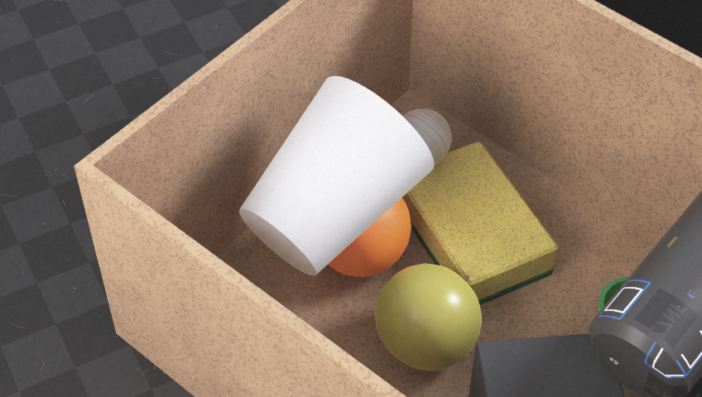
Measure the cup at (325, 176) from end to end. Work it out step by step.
Actual size ≈ 11.6 cm
Endpoints: (262, 241), (393, 109)
Size in the image = √((393 − 262)² + (241 − 109)²) = 186 px
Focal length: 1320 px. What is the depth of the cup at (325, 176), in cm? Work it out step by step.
Distance = focal length × actual size / size in the image = 1320 × 11.6 / 186 = 82.3 cm
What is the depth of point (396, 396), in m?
0.641
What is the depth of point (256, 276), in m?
0.890
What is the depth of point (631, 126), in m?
0.854
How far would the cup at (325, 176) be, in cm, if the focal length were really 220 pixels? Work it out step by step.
Distance = focal length × actual size / size in the image = 220 × 11.6 / 186 = 13.7 cm
